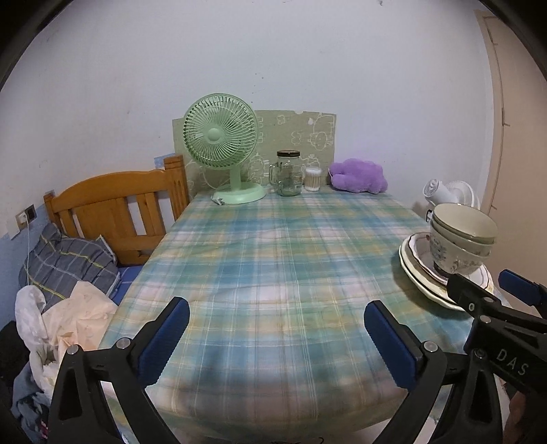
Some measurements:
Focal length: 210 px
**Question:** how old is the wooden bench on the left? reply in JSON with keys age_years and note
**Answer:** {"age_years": null, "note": "can't tell the bench's age from a photo"}

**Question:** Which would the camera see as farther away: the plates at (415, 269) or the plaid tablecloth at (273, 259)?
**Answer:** plaid tablecloth

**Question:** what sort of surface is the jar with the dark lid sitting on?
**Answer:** It's on a table covered with a plaid cloth.

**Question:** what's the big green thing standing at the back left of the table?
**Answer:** a fan

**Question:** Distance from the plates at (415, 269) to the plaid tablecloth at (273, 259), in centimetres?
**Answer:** 23.4

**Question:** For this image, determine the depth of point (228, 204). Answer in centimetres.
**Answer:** 59.5

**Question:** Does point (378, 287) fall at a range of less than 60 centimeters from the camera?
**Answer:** yes

